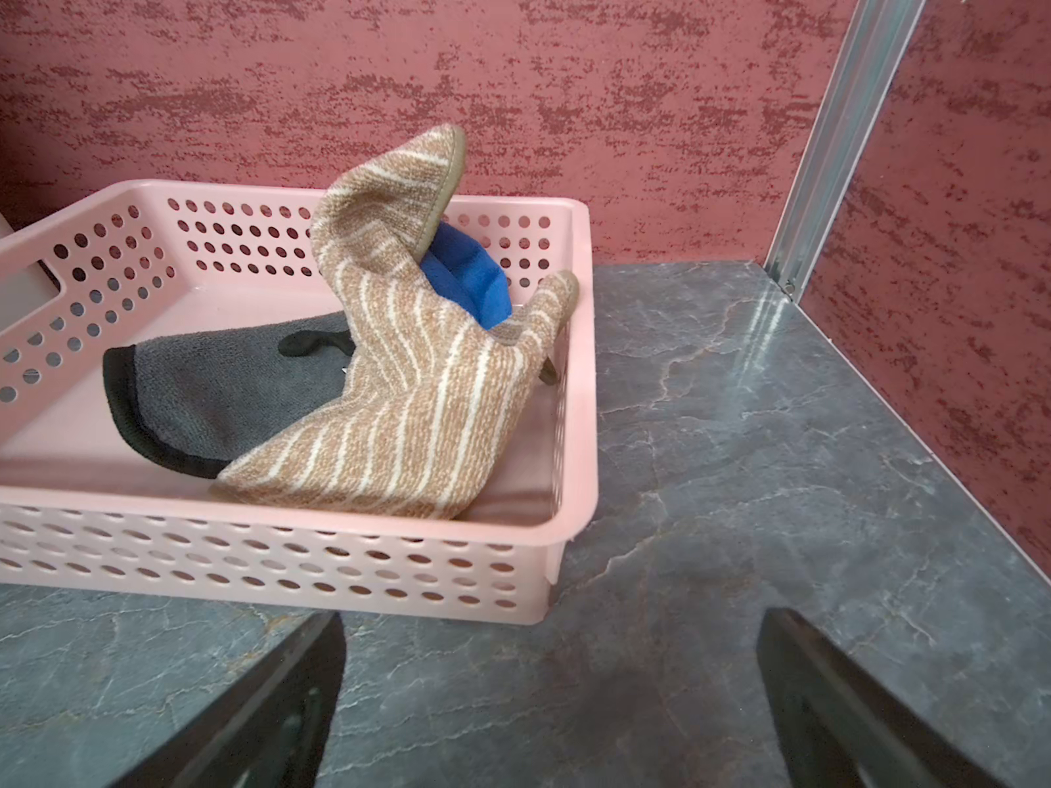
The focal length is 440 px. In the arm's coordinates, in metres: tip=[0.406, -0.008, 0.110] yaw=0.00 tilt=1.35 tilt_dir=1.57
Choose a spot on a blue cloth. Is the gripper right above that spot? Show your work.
Blue cloth: at (463, 272)
Where the gripper would land: (548, 769)
Error right in the image ≈ -0.062 m
Error up in the image ≈ 0.255 m
Image right, in the arm's axes = (cos(yaw), sin(yaw)) = (cos(0.00), sin(0.00)) = (1.000, 0.000)
Image up, in the arm's axes = (-sin(yaw), cos(yaw)) = (0.000, 1.000)
Move = error right * image right + error up * image up = -0.062 * (1.000, 0.000) + 0.255 * (0.000, 1.000) = (-0.062, 0.255) m
Target = tip + move = (0.406, -0.008) + (-0.062, 0.255) = (0.344, 0.247) m
Length of the move = sqrt((-0.062)^2 + 0.255^2) = 0.262 m
Lined up (within 0.02 m)? 0.262 >= 0.02, so no
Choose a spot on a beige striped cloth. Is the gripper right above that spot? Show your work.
Beige striped cloth: at (397, 450)
Where the gripper would land: (548, 769)
Error right in the image ≈ -0.062 m
Error up in the image ≈ 0.083 m
Image right, in the arm's axes = (cos(yaw), sin(yaw)) = (cos(0.00), sin(0.00)) = (1.000, 0.000)
Image up, in the arm's axes = (-sin(yaw), cos(yaw)) = (0.000, 1.000)
Move = error right * image right + error up * image up = -0.062 * (1.000, 0.000) + 0.083 * (0.000, 1.000) = (-0.062, 0.083) m
Target = tip + move = (0.406, -0.008) + (-0.062, 0.083) = (0.344, 0.075) m
Length of the move = sqrt((-0.062)^2 + 0.083^2) = 0.104 m
Lined up (within 0.02 m)? 0.104 >= 0.02, so no
